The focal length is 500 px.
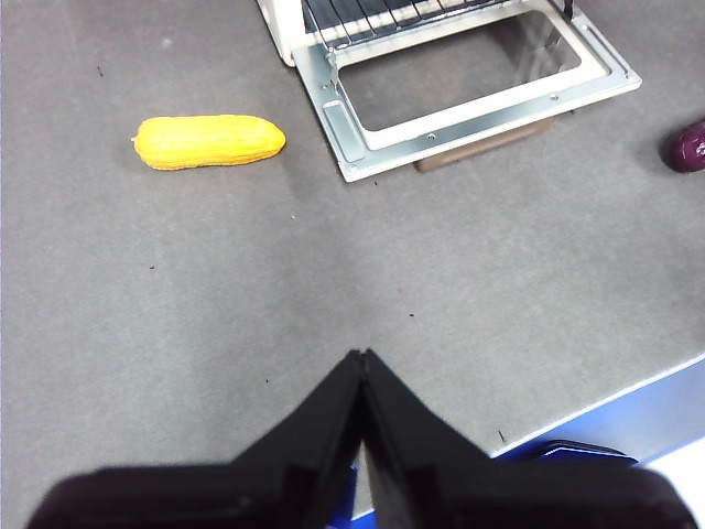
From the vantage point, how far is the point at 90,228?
0.464m

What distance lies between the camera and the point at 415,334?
0.422m

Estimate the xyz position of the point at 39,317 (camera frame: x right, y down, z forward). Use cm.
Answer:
(-27.6, 4.5, 43.2)

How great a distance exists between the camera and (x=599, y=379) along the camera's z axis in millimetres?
405

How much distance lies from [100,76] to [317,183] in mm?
270

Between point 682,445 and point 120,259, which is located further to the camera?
point 120,259

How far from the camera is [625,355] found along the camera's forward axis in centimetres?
41.2

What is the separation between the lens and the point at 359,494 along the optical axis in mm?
374

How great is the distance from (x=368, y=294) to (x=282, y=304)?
7.5 cm

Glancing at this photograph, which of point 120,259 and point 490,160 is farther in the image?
point 490,160

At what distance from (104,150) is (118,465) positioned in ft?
0.977

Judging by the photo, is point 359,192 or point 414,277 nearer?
point 414,277

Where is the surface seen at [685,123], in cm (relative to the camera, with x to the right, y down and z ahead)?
(32.3, -14.1, 50.0)

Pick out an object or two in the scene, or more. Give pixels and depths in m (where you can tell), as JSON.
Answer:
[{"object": "corn cob", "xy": [207, 141], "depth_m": 0.458}, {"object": "purple vegetable", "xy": [690, 147]}, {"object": "lowered oven door", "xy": [474, 94]}]

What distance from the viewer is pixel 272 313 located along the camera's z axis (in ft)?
1.413

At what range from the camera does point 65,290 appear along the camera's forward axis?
0.441m

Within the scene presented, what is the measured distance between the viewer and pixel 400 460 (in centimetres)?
7.9

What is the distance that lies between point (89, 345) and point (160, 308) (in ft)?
0.207
